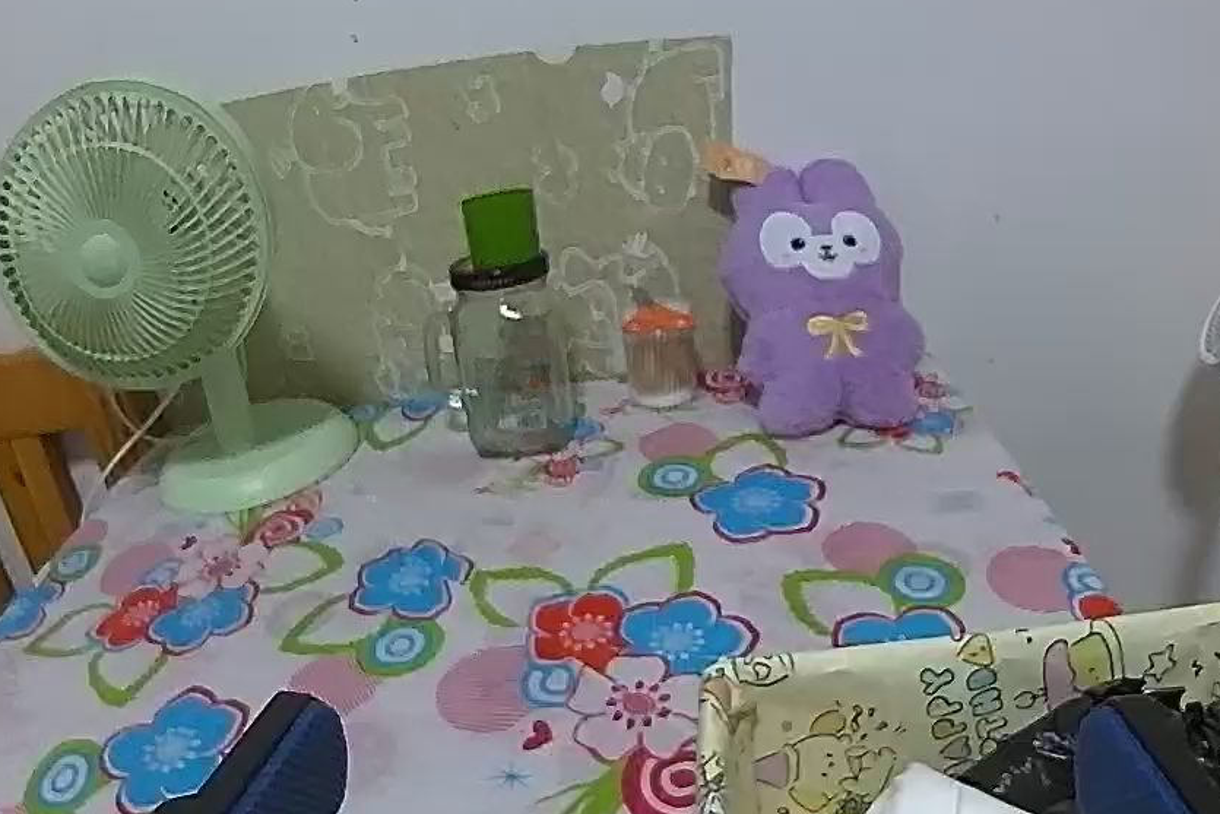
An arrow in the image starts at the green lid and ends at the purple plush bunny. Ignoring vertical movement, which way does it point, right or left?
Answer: right
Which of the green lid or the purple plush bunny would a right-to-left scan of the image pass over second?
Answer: the green lid
